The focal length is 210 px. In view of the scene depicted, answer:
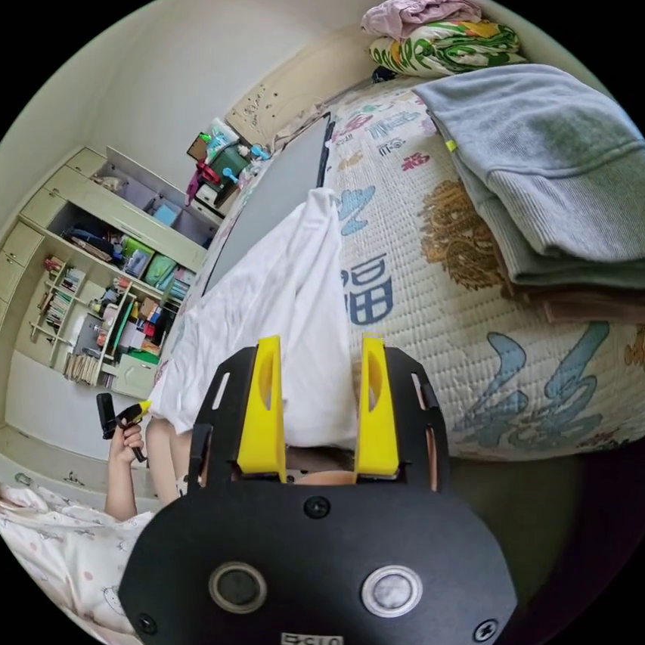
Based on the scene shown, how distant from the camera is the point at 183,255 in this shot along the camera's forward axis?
302.2 centimetres

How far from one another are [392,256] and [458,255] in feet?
0.294

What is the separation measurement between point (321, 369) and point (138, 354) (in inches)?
138.06

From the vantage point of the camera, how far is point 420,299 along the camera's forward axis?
0.226 metres

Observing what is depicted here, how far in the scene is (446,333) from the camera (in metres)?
0.194

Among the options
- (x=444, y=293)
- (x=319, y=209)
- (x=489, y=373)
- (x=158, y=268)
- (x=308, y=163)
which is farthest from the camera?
(x=158, y=268)

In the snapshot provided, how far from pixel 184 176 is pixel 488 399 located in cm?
416.8

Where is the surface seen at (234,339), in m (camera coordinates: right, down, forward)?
(-0.182, 0.033, 0.422)

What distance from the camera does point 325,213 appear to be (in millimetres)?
424

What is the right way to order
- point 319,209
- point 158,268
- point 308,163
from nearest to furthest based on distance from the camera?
1. point 319,209
2. point 308,163
3. point 158,268

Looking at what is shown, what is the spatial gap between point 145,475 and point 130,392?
1.489m

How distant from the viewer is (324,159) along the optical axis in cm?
61.7

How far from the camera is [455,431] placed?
0.641ft

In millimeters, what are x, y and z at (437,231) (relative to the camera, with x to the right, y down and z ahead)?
(150, -123, 248)

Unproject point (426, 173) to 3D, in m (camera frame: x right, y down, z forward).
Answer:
(0.182, -0.267, 0.307)

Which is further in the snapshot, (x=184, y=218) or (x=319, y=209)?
(x=184, y=218)

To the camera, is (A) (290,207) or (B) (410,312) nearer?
(B) (410,312)

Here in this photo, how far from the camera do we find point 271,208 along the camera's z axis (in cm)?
64.5

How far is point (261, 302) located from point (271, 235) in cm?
19.9

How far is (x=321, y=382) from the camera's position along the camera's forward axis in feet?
0.840

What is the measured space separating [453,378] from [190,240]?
4.091 m

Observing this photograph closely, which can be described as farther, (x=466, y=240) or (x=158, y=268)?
(x=158, y=268)

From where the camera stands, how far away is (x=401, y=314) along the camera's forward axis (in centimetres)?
23.5
